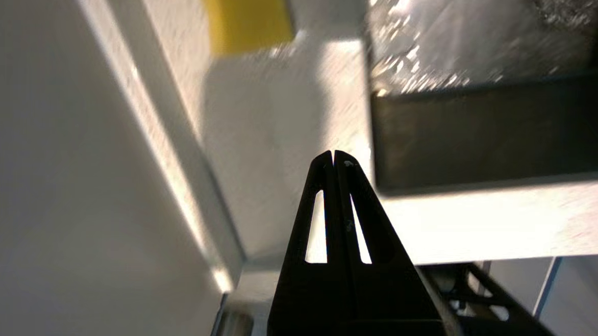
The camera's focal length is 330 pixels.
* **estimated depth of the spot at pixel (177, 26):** 12 inches.
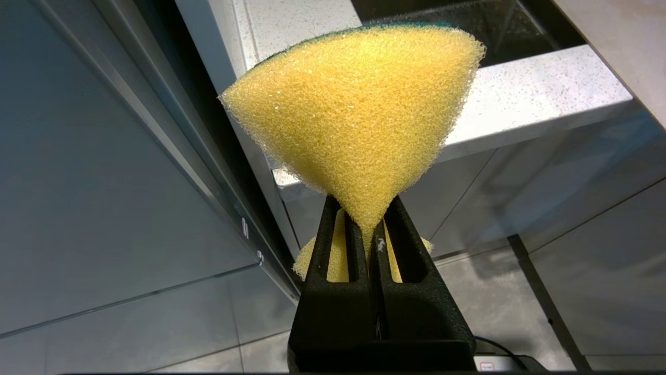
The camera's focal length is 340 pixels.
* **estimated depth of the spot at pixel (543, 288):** 42 inches.
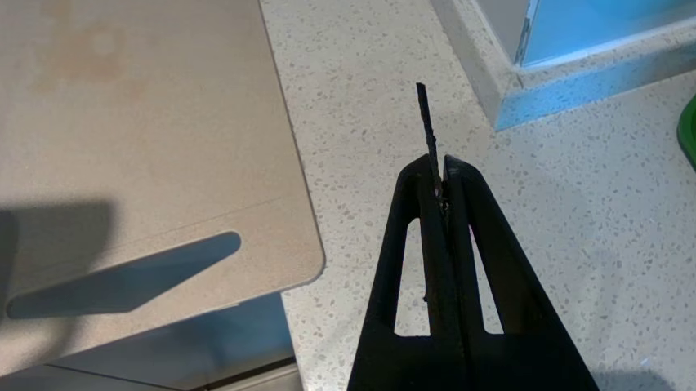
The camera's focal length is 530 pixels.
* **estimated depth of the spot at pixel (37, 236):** 14 inches.
